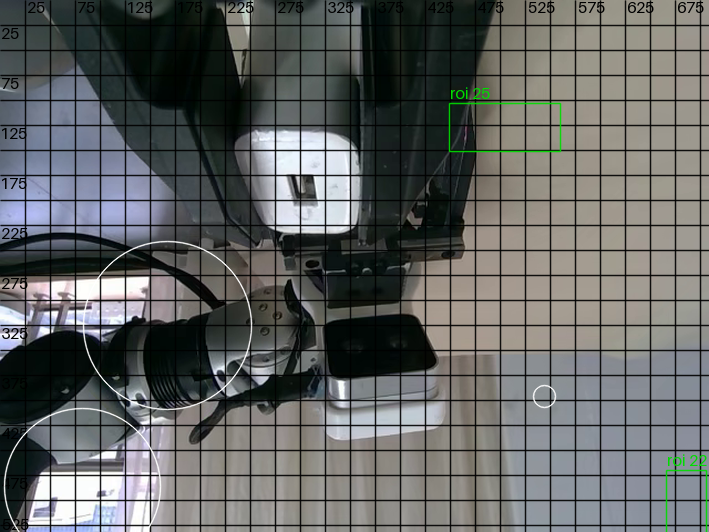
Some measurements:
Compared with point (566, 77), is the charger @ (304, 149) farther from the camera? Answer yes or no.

no

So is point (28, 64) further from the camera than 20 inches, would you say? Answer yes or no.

no

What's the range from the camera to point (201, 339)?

10.3 inches

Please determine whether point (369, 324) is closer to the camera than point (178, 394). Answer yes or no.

yes

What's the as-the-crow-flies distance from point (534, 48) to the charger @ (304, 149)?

5.3 inches

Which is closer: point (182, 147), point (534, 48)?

point (182, 147)

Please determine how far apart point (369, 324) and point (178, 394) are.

5.9 inches

